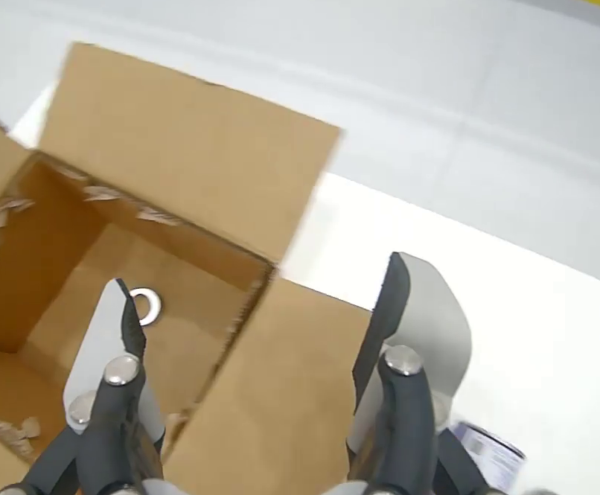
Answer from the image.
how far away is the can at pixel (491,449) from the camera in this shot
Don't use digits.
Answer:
thirteen inches
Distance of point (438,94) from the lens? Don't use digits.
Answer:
fifty-two inches
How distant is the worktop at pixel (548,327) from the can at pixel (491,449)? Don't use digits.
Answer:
seven inches
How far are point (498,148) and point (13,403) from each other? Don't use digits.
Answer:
fifty-four inches
